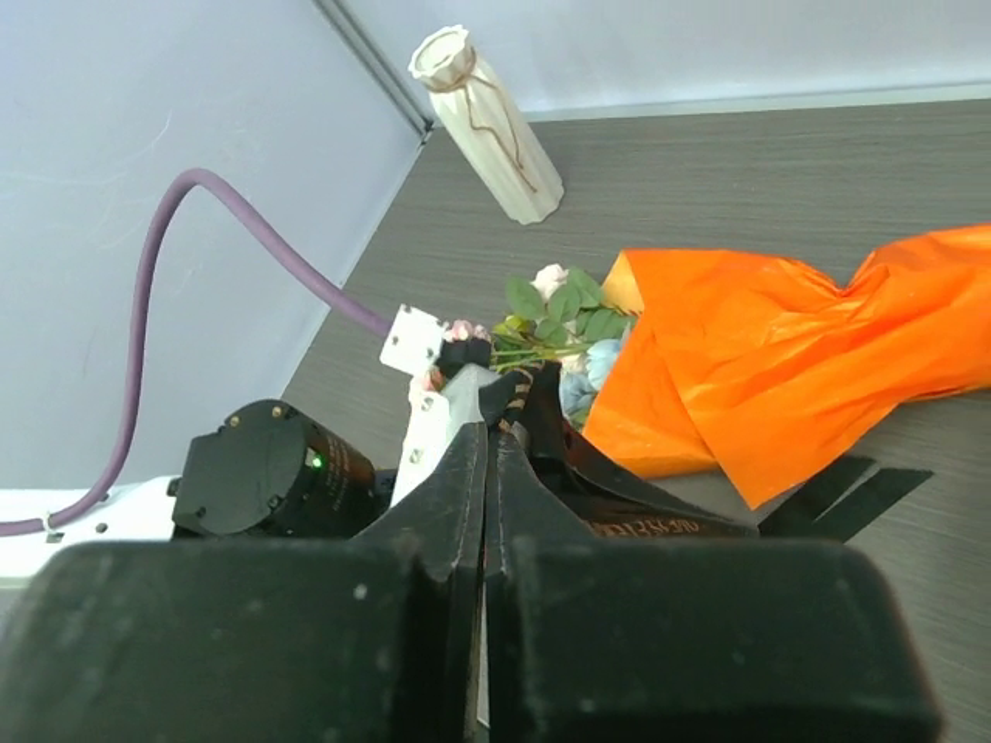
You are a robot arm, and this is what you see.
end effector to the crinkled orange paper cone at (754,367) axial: 9.3 inches
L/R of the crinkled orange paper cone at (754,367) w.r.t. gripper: Right
